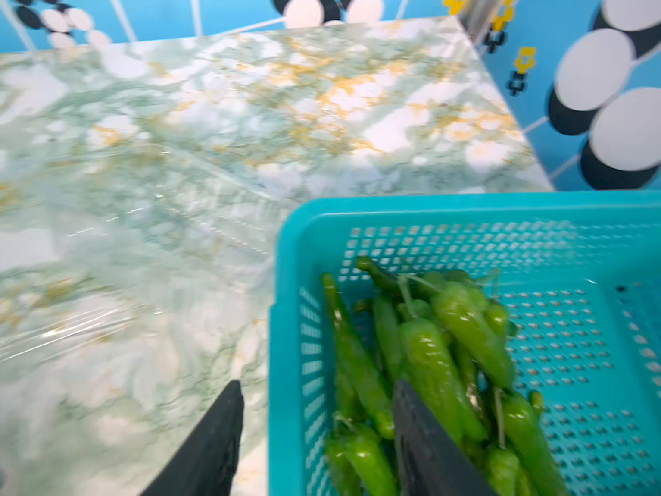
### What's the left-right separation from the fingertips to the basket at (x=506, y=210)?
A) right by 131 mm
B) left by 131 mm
A) right by 131 mm

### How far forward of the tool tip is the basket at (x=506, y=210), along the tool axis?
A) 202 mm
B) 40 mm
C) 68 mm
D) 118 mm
D) 118 mm

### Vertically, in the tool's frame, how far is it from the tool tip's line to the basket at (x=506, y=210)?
up by 13 mm

